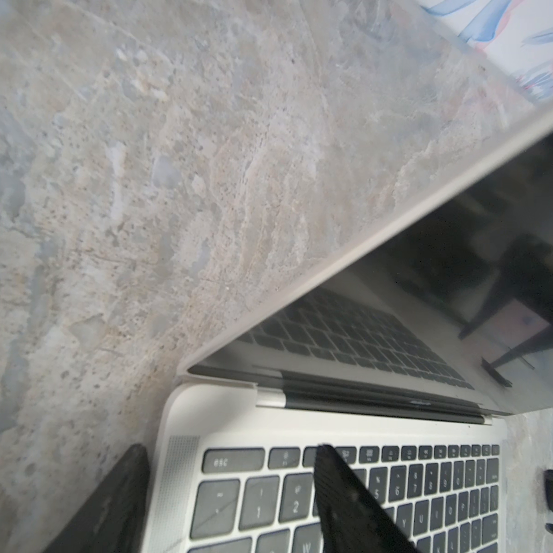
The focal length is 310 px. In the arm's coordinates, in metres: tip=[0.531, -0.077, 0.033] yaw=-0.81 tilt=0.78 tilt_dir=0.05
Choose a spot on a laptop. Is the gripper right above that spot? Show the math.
Laptop: pixel (311, 379)
Where the gripper would land: (220, 447)
Gap right in the image ≈ 0.030 m
Gap up in the image ≈ 0.018 m
Image right, in the arm's axes = (cos(yaw), sin(yaw)) = (cos(-0.81), sin(-0.81)) = (0.689, -0.724)
Image up, in the arm's axes = (-sin(yaw), cos(yaw)) = (0.724, 0.689)
Move = gap right × image right + gap up × image up = 0.030 × (0.689, -0.724) + 0.018 × (0.724, 0.689) = (0.034, -0.009) m
Target = tip + move = (0.531, -0.077) + (0.034, -0.009) = (0.565, -0.086) m
Distance to move = √(0.034² + (-0.009)²) = 0.035 m
Lined up (within 0.02 m)? 0.035 ≥ 0.02, so no
